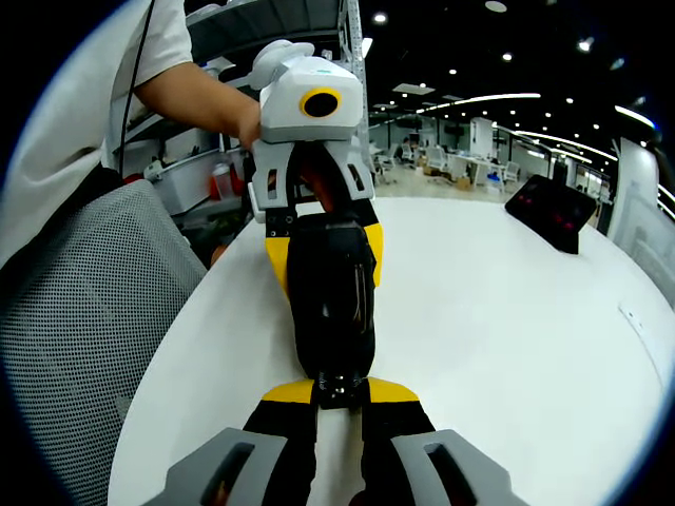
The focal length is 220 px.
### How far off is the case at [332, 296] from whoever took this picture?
Around 0.112 metres.

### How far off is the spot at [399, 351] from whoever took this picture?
Around 0.150 metres.

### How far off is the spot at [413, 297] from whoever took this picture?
Around 0.201 metres.

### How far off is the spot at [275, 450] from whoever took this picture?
Around 0.045 metres.

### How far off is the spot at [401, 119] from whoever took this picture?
Around 4.813 metres.

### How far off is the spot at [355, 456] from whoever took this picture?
Around 0.087 metres.

